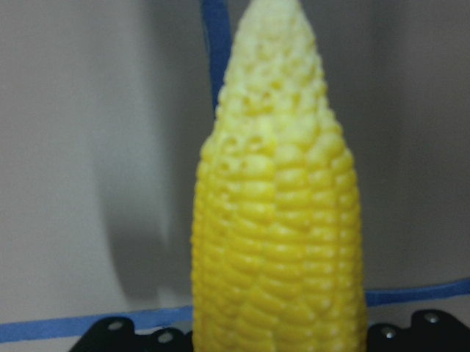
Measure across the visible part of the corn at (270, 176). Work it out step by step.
True size ≈ 4.5 cm
Edge pixels: (197, 176), (356, 176)
Size in the image = 356 - 197 = 159 px
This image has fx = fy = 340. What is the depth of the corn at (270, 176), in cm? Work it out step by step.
Depth = focal length * true size / size in the image = 340 * 4.5 / 159 = 9.6 cm
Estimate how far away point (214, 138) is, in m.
0.10
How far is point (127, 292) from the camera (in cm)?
15.4
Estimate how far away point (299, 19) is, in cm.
9.0
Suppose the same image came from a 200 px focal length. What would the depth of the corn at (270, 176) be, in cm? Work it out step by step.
Depth = focal length * true size / size in the image = 200 * 4.5 / 159 = 5.7 cm
